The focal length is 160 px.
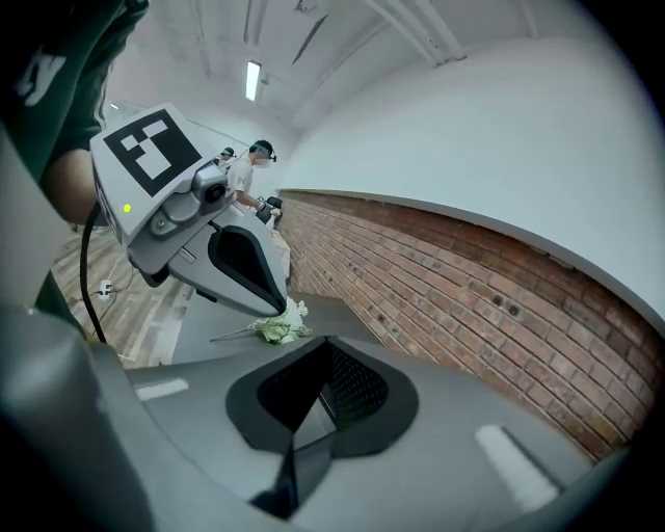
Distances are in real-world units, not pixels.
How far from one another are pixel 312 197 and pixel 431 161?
5.230 feet

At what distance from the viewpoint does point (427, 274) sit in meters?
0.657

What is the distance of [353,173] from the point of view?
1124mm

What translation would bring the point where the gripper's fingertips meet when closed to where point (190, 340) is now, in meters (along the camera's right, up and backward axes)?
(-0.344, -0.147, -0.189)

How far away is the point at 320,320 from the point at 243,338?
36.3 centimetres

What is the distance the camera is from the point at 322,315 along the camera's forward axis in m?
0.742

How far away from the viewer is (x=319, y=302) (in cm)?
84.6

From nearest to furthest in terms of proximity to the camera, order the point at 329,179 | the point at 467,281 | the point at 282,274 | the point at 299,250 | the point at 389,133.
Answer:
the point at 282,274 → the point at 467,281 → the point at 389,133 → the point at 329,179 → the point at 299,250

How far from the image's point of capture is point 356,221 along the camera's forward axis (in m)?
1.155

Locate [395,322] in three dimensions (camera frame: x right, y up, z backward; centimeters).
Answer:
(32.4, -30.2, -71.3)

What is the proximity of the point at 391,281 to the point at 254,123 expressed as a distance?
4.839 m

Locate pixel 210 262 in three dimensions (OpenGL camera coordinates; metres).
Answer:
(-0.093, -0.001, -0.105)

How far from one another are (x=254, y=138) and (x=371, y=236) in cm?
430.1

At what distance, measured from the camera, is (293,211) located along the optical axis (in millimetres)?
2448

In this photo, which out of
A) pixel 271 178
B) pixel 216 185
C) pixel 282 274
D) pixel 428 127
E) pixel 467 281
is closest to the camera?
pixel 216 185

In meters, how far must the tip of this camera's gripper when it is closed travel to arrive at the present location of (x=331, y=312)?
0.737

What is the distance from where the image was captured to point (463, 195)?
47.3 centimetres

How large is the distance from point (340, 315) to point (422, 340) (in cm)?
42.1

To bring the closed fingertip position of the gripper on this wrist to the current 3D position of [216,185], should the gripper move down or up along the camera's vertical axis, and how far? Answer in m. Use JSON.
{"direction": "up", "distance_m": 0.110}

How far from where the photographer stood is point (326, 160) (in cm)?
163.6

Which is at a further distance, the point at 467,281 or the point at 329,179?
the point at 329,179

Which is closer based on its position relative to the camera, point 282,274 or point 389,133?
point 282,274

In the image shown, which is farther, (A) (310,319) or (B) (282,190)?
(B) (282,190)

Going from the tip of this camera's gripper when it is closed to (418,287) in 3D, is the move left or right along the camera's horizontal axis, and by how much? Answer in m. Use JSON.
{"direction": "right", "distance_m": 0.422}

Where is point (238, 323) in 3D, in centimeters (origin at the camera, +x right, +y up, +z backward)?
(-28.7, -19.7, -43.8)

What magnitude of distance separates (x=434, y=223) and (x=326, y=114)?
324.6cm

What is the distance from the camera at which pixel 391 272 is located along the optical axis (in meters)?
0.818
